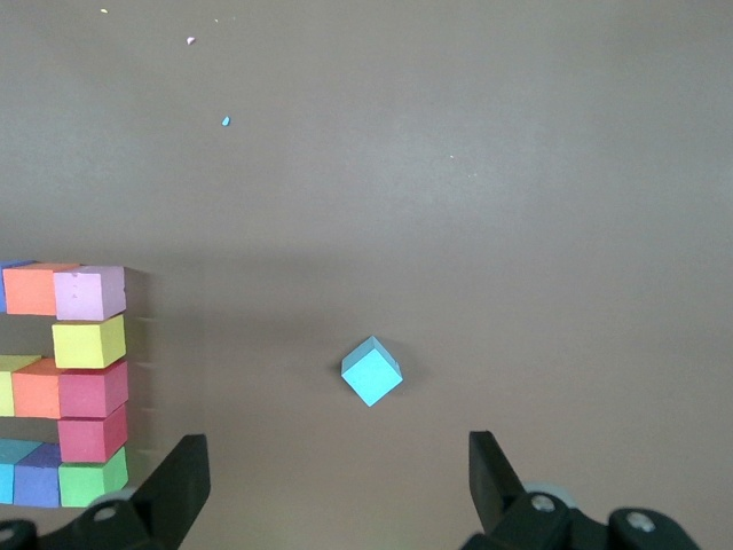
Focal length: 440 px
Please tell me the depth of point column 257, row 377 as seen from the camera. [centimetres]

64.4 cm

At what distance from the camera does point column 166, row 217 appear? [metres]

0.607 m

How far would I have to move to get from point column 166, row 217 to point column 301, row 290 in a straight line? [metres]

0.210 m

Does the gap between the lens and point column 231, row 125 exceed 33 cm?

Yes

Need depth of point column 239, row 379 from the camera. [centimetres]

64.4 cm

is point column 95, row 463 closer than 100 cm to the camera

Yes

